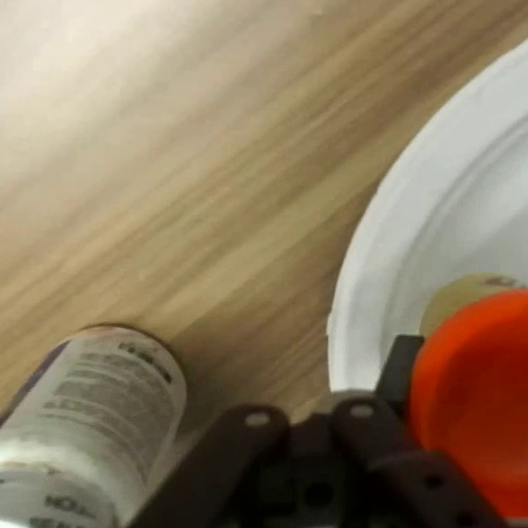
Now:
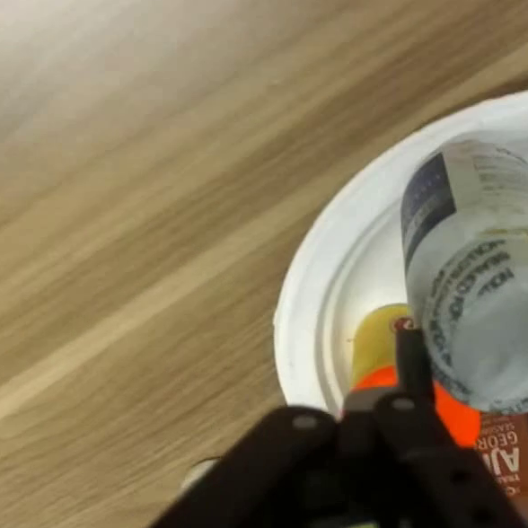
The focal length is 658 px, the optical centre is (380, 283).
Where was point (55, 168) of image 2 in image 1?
[40, 148]
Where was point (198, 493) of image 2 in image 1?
on the gripper
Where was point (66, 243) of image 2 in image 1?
[56, 250]
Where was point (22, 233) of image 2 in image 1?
[0, 239]
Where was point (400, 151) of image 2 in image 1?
[489, 80]
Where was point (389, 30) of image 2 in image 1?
out of view
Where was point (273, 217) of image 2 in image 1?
[319, 198]
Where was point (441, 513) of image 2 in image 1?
on the gripper
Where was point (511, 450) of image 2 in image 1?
out of view
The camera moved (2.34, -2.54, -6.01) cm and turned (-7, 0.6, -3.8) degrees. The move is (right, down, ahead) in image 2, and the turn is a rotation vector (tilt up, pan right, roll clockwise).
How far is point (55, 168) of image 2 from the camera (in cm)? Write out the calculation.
In image 1: (40, 148)
Lens distortion: small
Without the rotation = (40, 148) rotated by (7, -0.6, 3.8) degrees = (32, 37)
Disparity in y = 37 - 168 = -131 px
Pixels from centre = 37 - 283 = -246 px
Depth = (focal length * move down - pixels from centre * move ahead) / disparity = (658 * (-2.54) - (-246) * (-6.01)) / (-131) = (-1671.32 - 1478.46) / (-131) = -3149.78 / (-131) = 24.0 cm
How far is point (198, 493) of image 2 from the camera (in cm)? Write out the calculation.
In image 1: it moves with the camera, so can't triangulate
Depth by eye: about 9.9 cm
